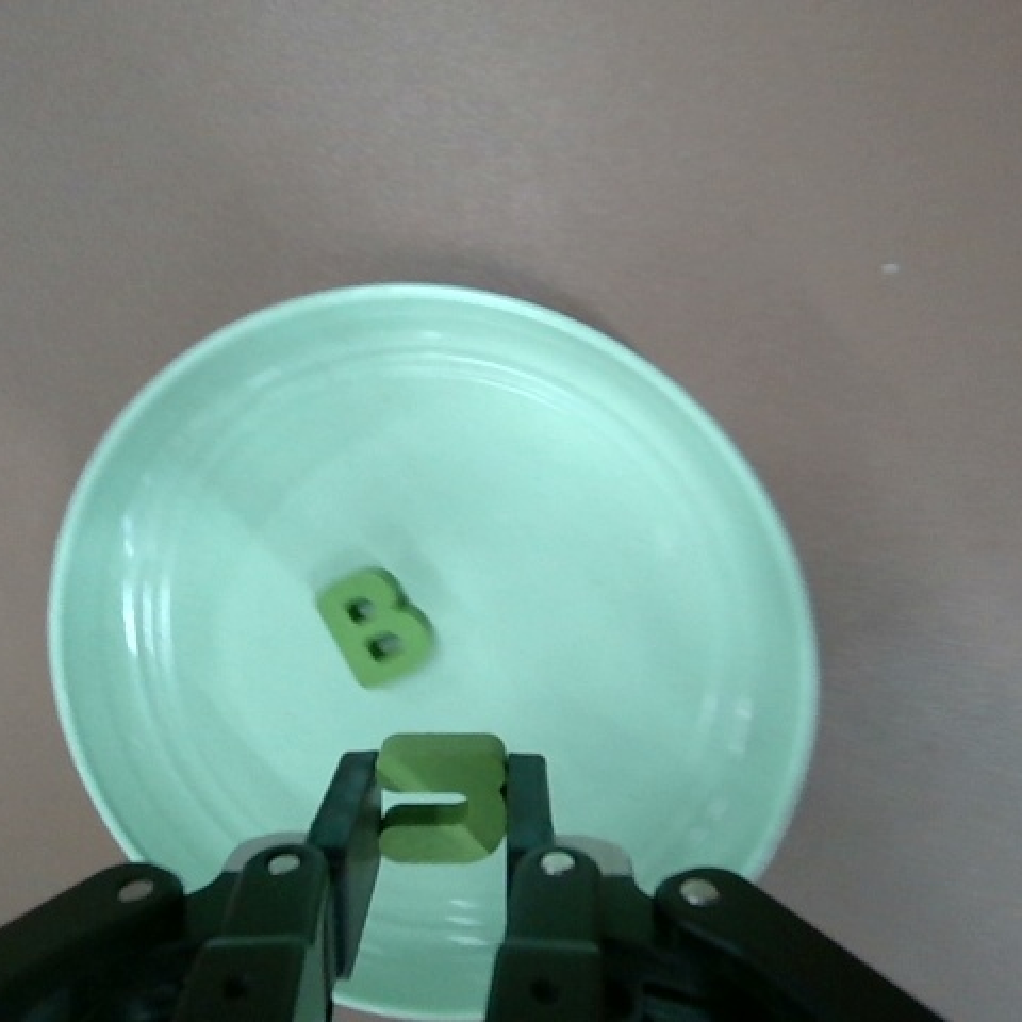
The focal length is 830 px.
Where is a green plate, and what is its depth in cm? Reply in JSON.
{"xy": [458, 441], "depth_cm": 22.0}
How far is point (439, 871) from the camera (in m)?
0.24
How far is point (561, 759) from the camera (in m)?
0.23
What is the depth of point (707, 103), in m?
0.20
